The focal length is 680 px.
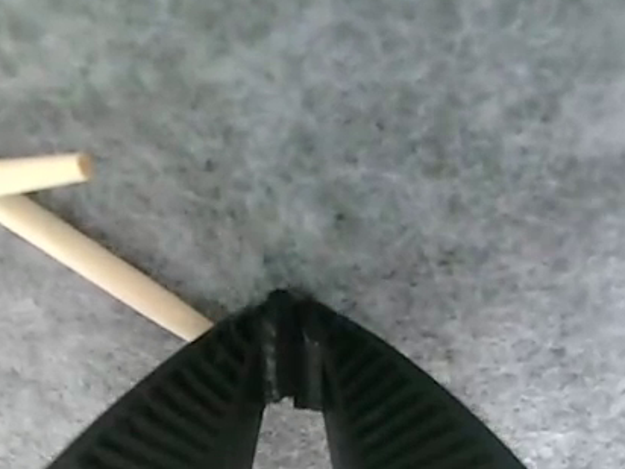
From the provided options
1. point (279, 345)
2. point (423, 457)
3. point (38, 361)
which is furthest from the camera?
point (38, 361)

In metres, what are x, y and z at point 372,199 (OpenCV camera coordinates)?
(0.009, -0.005, 0.100)

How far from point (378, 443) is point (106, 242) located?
5.5 centimetres

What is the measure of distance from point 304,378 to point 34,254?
5.0 cm

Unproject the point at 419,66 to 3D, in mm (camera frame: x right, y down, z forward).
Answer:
(14, -21, 85)

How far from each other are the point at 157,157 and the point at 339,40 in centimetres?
3.4

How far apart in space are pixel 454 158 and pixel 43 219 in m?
0.066

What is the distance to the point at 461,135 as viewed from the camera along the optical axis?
9.0cm

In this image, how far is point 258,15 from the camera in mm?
85

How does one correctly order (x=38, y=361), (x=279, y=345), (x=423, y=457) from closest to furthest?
1. (x=423, y=457)
2. (x=279, y=345)
3. (x=38, y=361)

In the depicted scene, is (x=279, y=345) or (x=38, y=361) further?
(x=38, y=361)

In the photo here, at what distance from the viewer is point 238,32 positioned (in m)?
0.087

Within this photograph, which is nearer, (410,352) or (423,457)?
(423,457)

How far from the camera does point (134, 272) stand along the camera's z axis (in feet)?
0.384

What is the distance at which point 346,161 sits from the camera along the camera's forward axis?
0.316ft

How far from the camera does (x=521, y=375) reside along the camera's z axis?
0.118 meters

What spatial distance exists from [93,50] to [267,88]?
0.078 ft

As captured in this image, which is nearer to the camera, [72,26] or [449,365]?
[72,26]

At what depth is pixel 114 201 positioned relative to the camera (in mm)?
109

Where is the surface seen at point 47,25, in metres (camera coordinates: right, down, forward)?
(-0.035, -0.027, 0.091)

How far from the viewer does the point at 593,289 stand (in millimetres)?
103

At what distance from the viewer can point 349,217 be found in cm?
10.3
